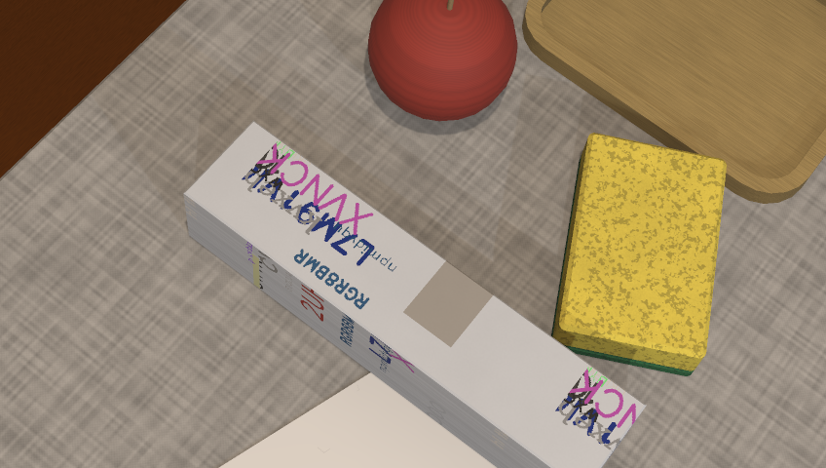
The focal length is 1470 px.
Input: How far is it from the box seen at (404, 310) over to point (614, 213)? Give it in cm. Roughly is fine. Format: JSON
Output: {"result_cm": 11}
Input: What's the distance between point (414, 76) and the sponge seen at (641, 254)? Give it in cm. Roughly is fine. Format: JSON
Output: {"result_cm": 13}
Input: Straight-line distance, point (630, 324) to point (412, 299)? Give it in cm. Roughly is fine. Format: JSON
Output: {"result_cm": 10}
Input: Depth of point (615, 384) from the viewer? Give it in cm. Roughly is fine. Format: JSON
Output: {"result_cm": 60}
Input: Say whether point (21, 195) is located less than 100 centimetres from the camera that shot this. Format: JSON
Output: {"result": true}
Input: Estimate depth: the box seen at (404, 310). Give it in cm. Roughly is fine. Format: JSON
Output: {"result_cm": 60}
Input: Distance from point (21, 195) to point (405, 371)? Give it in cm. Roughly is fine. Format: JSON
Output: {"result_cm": 19}
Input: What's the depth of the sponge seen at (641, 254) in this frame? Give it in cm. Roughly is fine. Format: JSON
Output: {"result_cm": 64}
